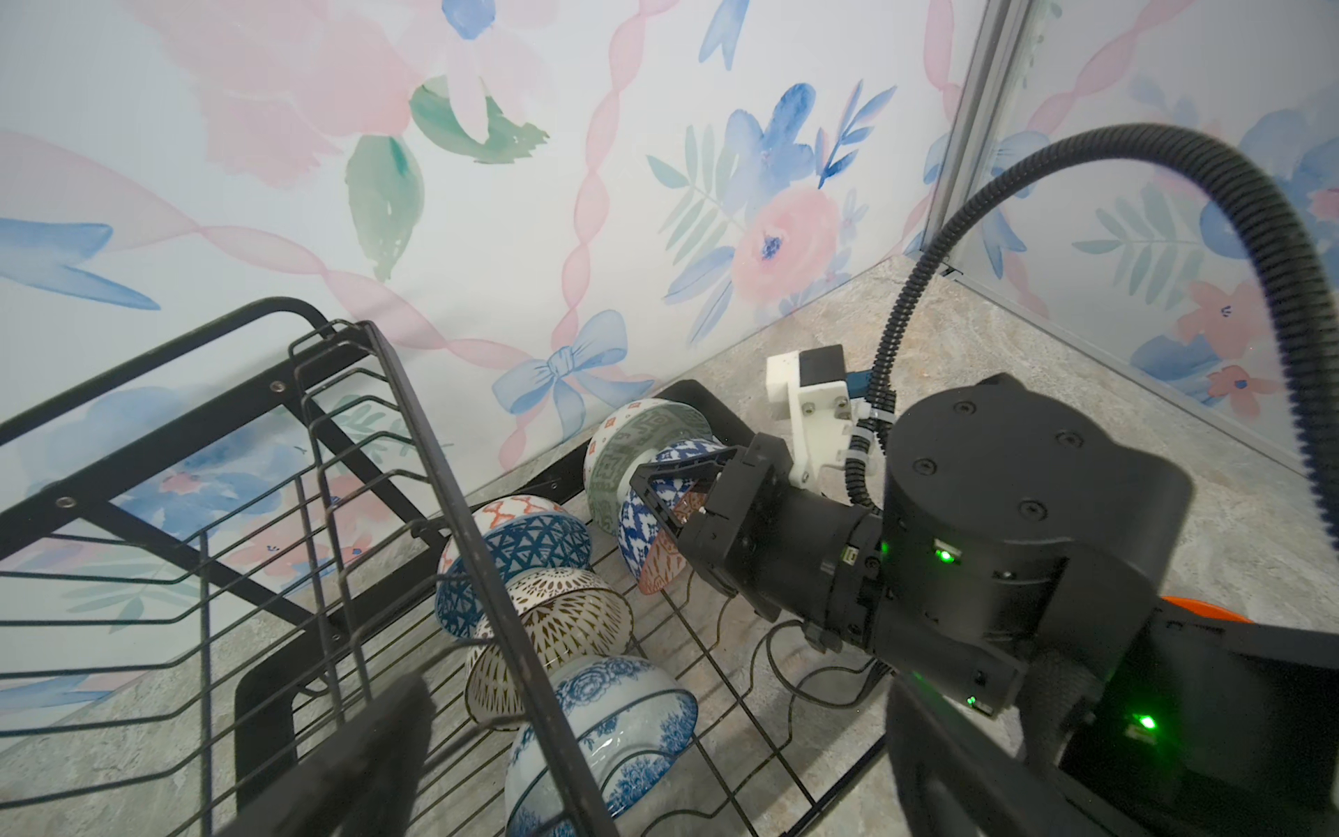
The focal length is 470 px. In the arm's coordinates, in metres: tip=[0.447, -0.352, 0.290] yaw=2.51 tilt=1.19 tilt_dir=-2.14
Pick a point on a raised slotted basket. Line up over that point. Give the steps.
Raised slotted basket: pixel (217, 579)
Going straight down, the gripper lands at: (724, 811)
Offset right in the image ≈ -0.273 m
Offset up in the image ≈ 0.097 m
Image right, in the arm's axes = (cos(yaw), sin(yaw)) = (cos(2.51), sin(2.51)) = (-0.807, 0.590)
Image up, in the arm's axes = (-sin(yaw), cos(yaw)) = (-0.590, -0.807)
Move = offset right · image right + offset up · image up = -0.273 · (-0.807, 0.590) + 0.097 · (-0.590, -0.807) = (0.163, -0.239) m
Goal = tip + move = (0.447, -0.352) + (0.163, -0.239) = (0.610, -0.591) m
Length of the move = √(0.163² + (-0.239)²) = 0.289 m
Already lined up (within 0.02 m)? 0.289 ≥ 0.02, so no
